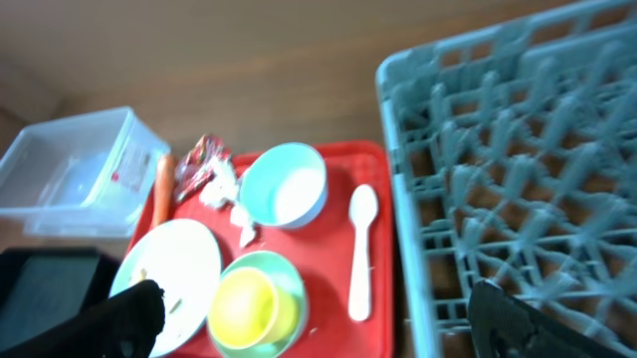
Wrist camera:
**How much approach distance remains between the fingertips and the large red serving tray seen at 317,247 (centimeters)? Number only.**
26.6

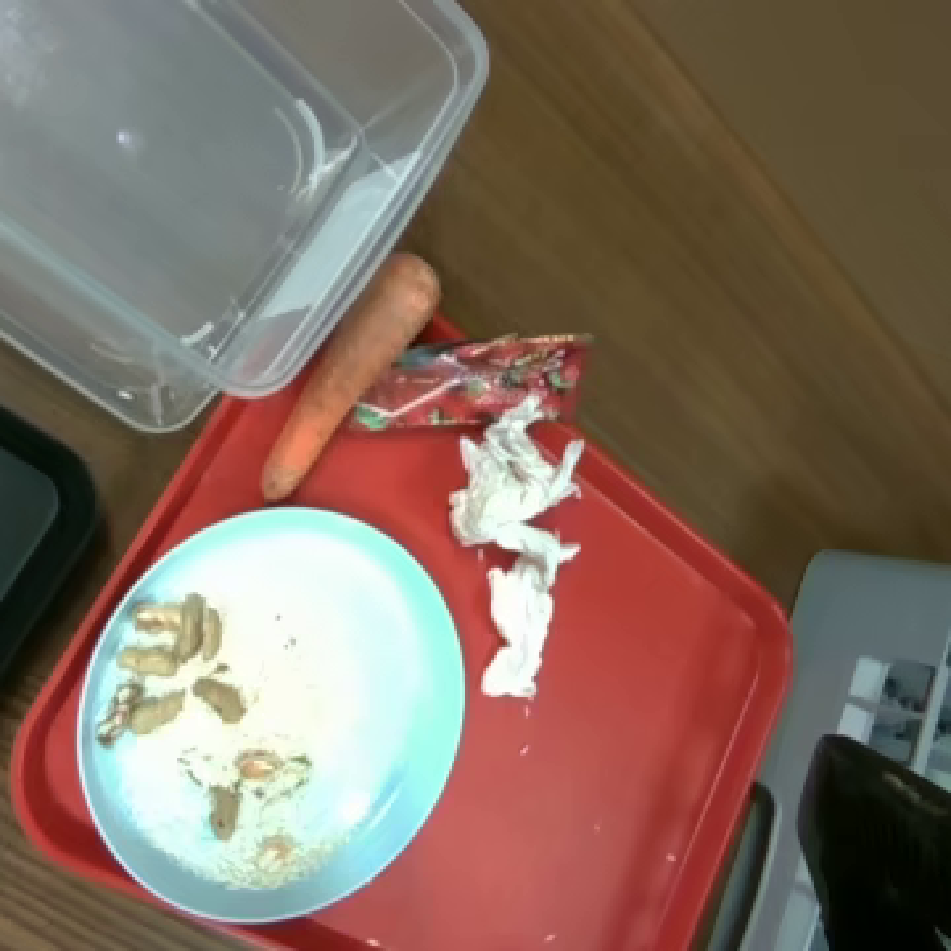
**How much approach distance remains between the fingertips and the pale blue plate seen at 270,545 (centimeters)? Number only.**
27.1

